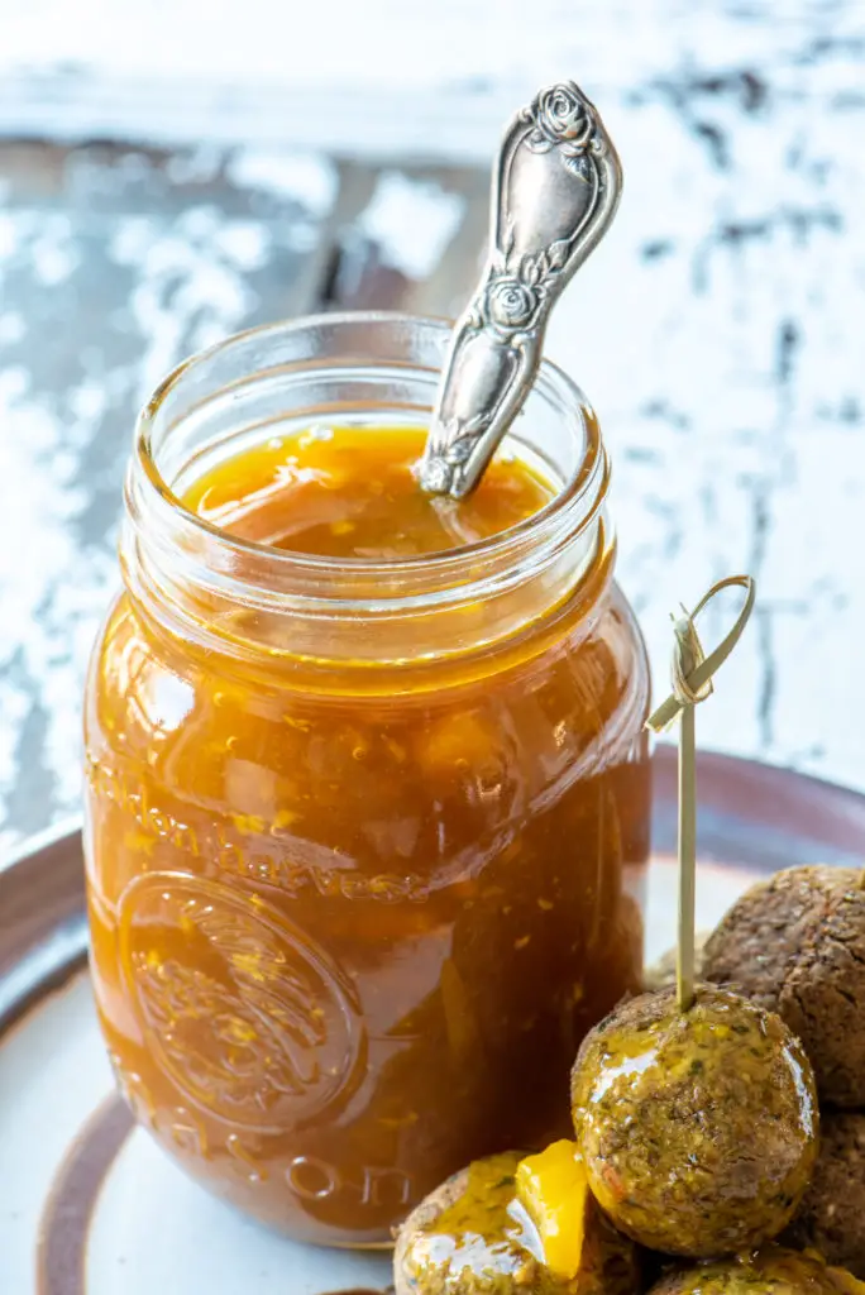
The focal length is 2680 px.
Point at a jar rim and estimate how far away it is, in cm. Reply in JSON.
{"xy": [430, 563], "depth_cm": 37.0}
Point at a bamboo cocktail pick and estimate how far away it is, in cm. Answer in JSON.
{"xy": [686, 703], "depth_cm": 36.3}
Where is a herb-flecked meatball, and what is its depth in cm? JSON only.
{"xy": [696, 1121], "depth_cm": 36.6}
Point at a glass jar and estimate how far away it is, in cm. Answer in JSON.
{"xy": [358, 801], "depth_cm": 37.8}
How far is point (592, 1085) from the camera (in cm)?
37.6
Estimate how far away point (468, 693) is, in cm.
38.1
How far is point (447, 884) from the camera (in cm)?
38.3
